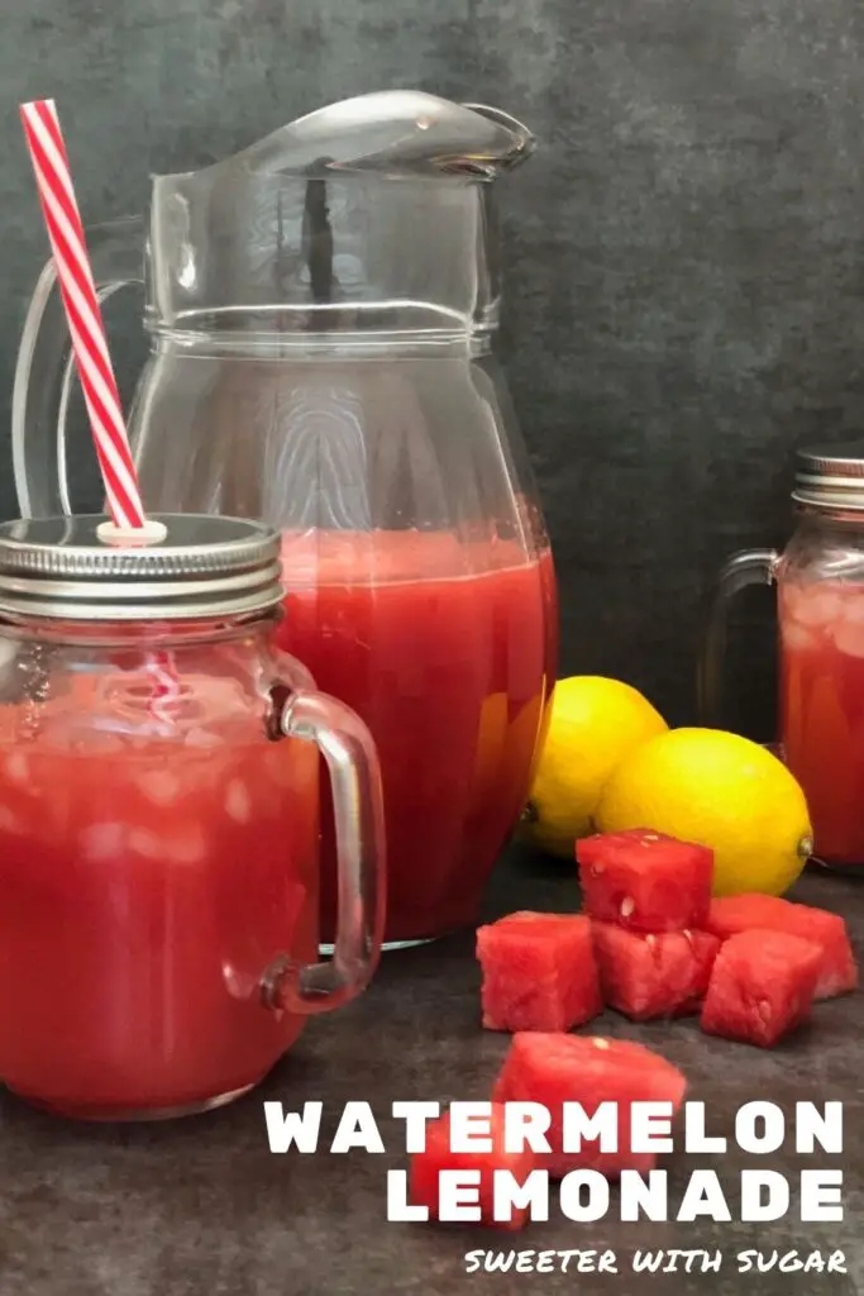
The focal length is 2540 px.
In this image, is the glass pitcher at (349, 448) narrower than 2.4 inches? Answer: No.
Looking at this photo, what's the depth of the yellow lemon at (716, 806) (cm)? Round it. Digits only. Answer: 78
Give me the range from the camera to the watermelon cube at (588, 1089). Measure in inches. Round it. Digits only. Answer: 25
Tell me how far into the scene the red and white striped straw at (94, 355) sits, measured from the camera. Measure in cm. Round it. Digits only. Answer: 66
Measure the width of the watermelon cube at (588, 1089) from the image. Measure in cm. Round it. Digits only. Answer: 4
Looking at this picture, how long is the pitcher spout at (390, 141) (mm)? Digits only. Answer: 90
